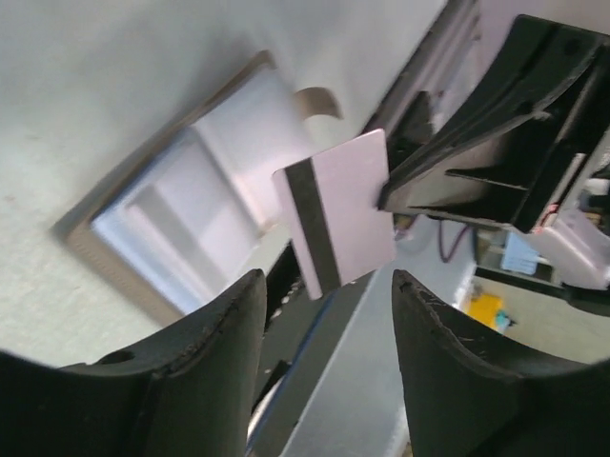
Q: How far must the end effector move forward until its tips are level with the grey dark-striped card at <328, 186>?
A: 4.8 centimetres
